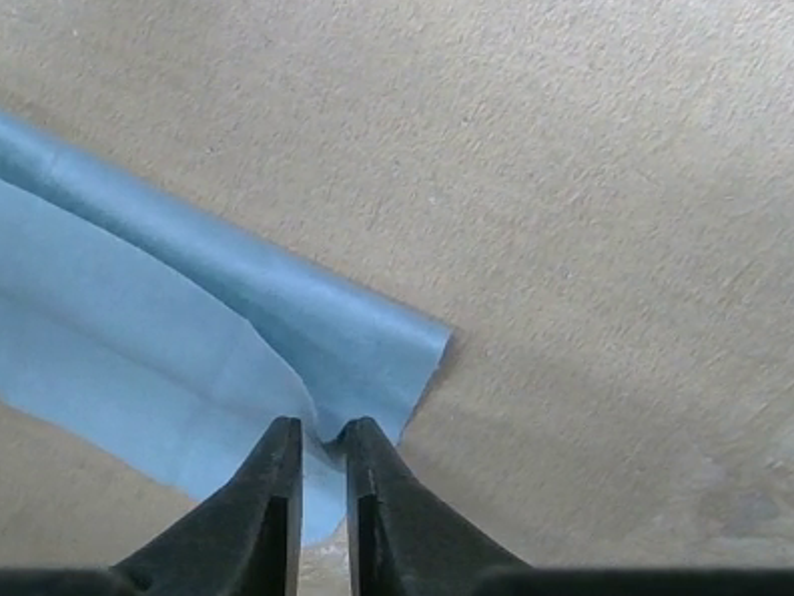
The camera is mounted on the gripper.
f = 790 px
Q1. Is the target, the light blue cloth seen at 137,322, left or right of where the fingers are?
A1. Confirmed: left.

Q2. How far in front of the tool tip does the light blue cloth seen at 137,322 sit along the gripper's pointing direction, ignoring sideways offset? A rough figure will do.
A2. The light blue cloth seen at 137,322 is 3 cm ahead.

